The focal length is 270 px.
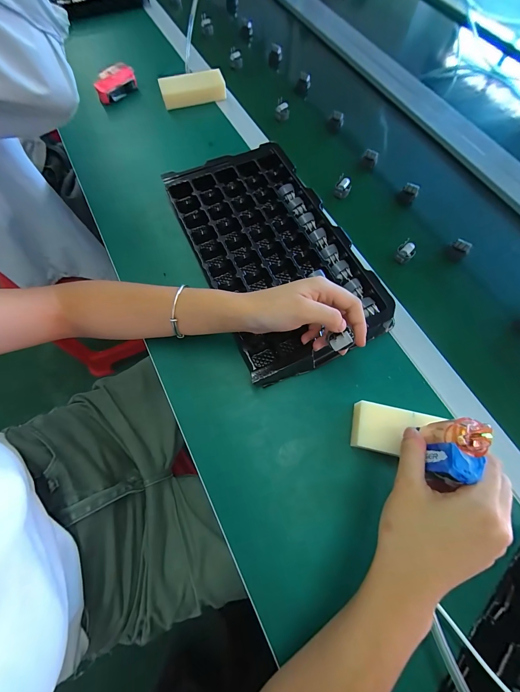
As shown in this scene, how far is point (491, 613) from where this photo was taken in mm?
260

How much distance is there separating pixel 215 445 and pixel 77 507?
0.183 meters

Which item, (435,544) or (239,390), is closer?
(435,544)

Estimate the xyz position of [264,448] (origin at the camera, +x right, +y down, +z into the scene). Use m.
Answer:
(0.005, 0.119, 0.313)

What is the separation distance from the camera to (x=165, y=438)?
0.458m

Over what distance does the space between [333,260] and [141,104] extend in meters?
0.508

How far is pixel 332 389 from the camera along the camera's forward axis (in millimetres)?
337

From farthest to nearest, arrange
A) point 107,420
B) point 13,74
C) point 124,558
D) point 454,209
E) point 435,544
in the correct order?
point 454,209 → point 107,420 → point 124,558 → point 13,74 → point 435,544

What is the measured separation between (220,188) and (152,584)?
0.579 meters

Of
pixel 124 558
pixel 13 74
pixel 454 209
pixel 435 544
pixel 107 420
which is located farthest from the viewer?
pixel 454 209

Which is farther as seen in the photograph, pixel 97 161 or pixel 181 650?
pixel 181 650

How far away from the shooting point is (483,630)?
0.252 m

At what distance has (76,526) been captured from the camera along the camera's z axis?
0.316 m

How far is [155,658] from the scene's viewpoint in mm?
764

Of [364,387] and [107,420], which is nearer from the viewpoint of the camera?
[364,387]

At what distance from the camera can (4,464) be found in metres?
0.232

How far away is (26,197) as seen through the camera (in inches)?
18.21

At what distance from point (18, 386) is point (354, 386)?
1.307m

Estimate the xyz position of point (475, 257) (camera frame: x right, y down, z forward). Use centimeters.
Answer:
(56.4, -23.1, 70.8)

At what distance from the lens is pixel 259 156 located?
44.8 cm

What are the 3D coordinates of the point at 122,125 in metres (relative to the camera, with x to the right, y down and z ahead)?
(-0.264, -0.425, 0.522)

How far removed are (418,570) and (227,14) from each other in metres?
1.153

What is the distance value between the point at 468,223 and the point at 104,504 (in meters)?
0.981
